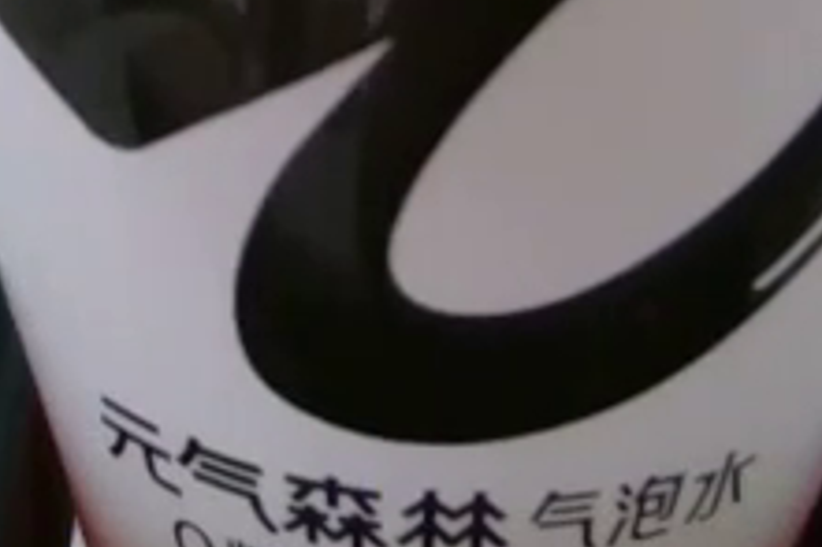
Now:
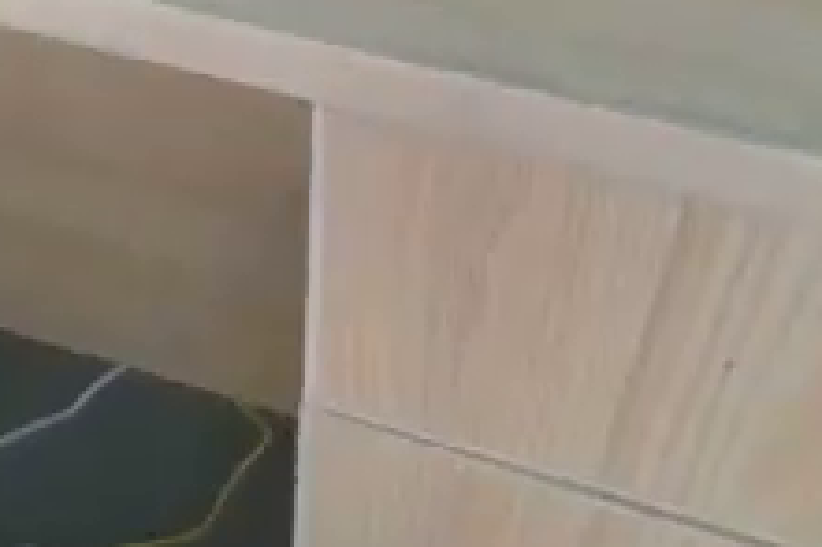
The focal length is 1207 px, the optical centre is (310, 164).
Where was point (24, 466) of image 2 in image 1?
out of view
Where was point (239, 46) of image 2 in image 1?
out of view
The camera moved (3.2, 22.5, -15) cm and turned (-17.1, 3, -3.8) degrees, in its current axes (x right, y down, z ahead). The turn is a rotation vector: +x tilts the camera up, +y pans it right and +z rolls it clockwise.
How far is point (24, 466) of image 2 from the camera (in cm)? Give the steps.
Same point in image 1: out of view, so can't triangulate
Estimated depth ≈ 110.2 cm
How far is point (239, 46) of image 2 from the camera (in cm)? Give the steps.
Same point in image 1: out of view, so can't triangulate
Estimated depth ≈ 26.0 cm
